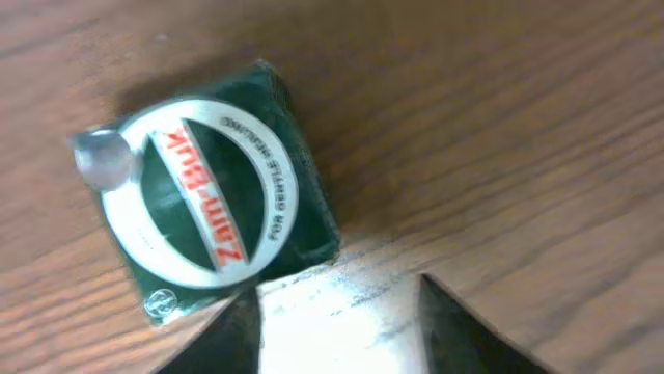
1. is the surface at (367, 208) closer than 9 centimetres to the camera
No
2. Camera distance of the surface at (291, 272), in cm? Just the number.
10.1
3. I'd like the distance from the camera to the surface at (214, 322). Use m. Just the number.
0.073
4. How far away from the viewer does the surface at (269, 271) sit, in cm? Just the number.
10.0
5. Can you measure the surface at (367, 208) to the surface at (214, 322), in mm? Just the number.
68
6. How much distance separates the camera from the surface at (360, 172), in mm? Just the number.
123
